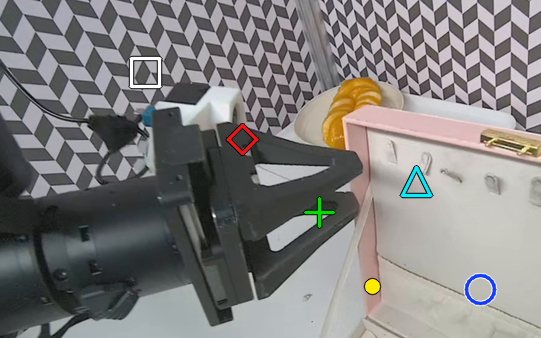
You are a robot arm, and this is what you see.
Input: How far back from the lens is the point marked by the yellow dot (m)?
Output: Approx. 0.335 metres.
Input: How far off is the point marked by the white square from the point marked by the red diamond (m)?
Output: Approx. 0.512 metres.
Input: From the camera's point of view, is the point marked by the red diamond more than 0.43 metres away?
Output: Nope.
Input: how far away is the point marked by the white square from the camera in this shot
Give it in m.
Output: Approx. 0.701 metres.
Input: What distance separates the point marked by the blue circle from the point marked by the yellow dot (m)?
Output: Approx. 0.096 metres.
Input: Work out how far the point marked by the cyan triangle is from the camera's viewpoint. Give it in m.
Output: Approx. 0.260 metres.
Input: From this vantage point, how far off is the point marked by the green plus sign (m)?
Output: Approx. 0.250 metres.
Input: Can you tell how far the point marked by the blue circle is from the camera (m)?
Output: Approx. 0.260 metres.
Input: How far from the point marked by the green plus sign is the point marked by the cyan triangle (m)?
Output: Approx. 0.069 metres.
